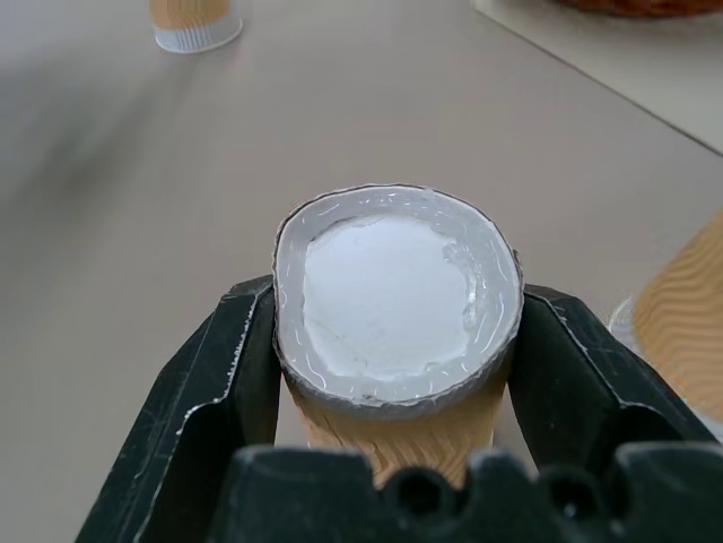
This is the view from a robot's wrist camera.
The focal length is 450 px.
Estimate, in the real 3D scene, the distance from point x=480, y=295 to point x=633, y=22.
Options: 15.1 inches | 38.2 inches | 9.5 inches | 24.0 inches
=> 15.1 inches
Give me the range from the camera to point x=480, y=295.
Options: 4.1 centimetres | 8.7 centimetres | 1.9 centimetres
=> 8.7 centimetres
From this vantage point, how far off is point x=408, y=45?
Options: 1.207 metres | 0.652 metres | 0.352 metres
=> 0.352 metres
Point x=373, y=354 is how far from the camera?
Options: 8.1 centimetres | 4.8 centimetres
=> 8.1 centimetres
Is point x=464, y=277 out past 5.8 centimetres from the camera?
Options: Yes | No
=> Yes
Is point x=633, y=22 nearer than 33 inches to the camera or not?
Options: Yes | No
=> Yes
